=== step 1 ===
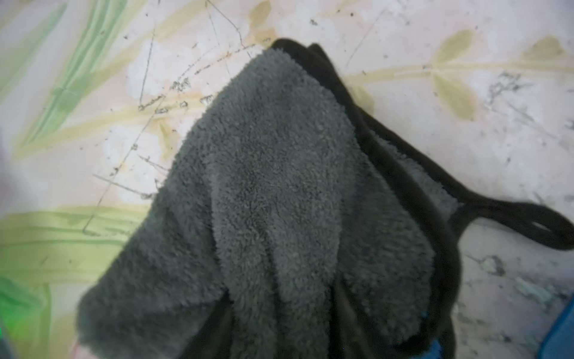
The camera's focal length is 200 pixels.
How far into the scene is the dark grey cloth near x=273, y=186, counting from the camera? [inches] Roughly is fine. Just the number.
3

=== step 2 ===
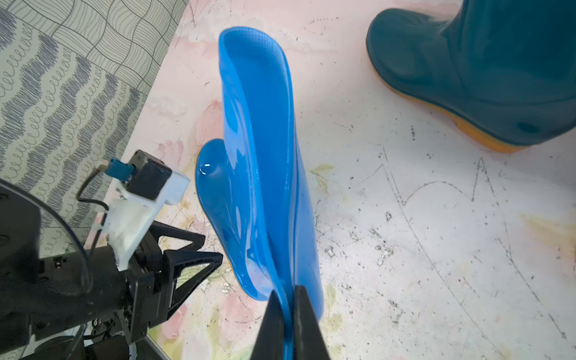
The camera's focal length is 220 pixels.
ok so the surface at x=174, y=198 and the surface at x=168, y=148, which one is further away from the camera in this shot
surface at x=168, y=148

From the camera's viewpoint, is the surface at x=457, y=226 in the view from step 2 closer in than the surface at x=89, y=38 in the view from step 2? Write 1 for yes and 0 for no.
1

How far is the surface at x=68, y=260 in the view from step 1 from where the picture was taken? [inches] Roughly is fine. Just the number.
5

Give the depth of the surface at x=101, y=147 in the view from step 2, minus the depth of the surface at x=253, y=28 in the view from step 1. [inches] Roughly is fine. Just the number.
16

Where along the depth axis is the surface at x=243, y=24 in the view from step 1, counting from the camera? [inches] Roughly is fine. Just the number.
5

